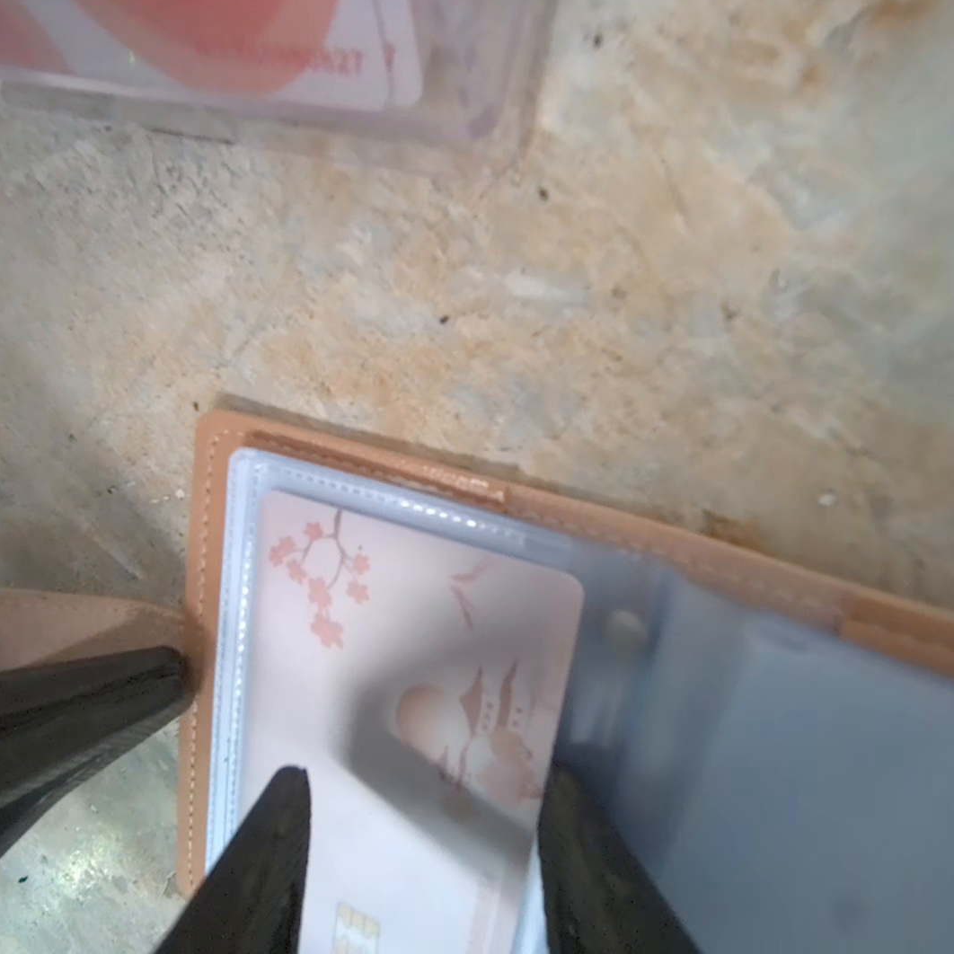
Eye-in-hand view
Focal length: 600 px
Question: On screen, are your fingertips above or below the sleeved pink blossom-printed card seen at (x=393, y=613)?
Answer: Below

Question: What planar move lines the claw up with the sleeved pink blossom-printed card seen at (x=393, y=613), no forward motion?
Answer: Left by 0.5cm; up by 1.7cm

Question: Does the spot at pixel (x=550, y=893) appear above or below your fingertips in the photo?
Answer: Below

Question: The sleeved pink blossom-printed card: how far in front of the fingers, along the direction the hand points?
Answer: About 1.9cm

